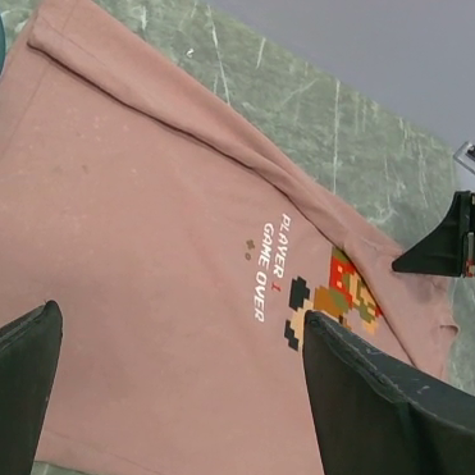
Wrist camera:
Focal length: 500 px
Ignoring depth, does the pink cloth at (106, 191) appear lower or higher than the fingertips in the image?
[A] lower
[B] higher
[B]

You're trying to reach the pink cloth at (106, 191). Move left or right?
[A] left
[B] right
[A]

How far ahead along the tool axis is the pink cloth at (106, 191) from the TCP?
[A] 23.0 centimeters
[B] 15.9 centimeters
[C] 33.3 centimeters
[A]

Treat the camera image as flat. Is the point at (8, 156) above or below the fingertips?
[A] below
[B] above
[B]

